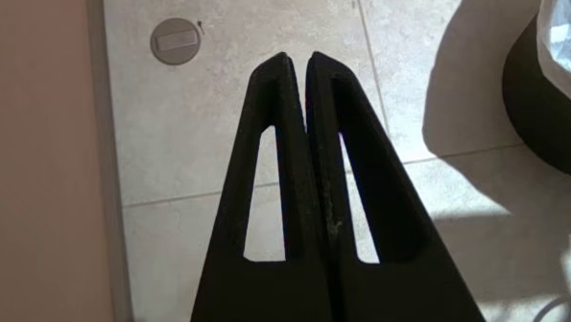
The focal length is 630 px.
Find the depth of the surface at <350, 24>. A rough figure will do.
approximately 732 mm
Report the depth value at the surface at <53, 68>. A rough figure will do.
approximately 525 mm
how far between the surface at <535, 312> and the surface at <140, 144>
A rough figure will do.
approximately 454 mm
Please tell me the depth of the surface at <458, 186> as seen from the camera. A rough figure will do.
approximately 694 mm
camera to the surface at <535, 312> distance pls
A rough figure will do.
approximately 671 mm
What's the distance from my viewpoint to the surface at <266, 20>? A rough figure will do.
approximately 731 mm
